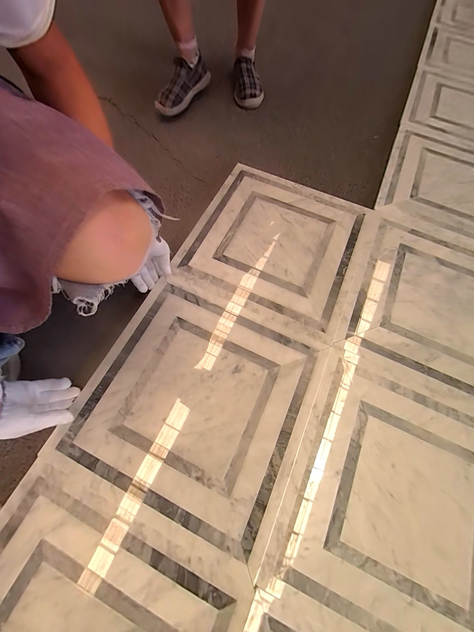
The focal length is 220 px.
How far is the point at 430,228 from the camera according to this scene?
57.8cm

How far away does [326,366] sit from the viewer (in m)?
0.443

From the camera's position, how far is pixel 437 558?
34.8cm

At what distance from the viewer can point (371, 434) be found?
40.5cm

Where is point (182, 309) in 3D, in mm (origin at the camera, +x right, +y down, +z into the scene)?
(-116, -13, 475)

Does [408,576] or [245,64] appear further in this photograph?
[245,64]

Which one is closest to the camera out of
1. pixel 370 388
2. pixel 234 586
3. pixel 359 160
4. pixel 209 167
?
pixel 234 586

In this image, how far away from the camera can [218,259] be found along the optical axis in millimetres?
524

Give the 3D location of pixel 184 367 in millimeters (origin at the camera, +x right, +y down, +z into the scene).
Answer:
(-104, 101, 435)

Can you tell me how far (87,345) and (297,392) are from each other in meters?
0.472

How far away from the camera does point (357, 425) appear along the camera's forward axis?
16.17 inches

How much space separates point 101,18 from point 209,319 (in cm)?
146.0

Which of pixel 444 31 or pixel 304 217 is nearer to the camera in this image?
pixel 304 217

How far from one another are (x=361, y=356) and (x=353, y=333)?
0.158ft

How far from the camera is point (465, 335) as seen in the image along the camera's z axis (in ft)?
1.559

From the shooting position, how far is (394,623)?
1.058 ft

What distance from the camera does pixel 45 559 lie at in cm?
32.9

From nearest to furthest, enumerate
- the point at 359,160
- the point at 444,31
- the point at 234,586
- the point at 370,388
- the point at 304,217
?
the point at 234,586
the point at 370,388
the point at 304,217
the point at 359,160
the point at 444,31

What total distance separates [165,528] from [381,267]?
0.664m

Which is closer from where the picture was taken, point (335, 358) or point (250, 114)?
point (335, 358)

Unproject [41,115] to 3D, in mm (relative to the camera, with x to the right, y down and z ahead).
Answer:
(-172, -177, 195)

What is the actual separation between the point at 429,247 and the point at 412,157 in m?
0.337

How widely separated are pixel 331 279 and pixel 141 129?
0.742 m
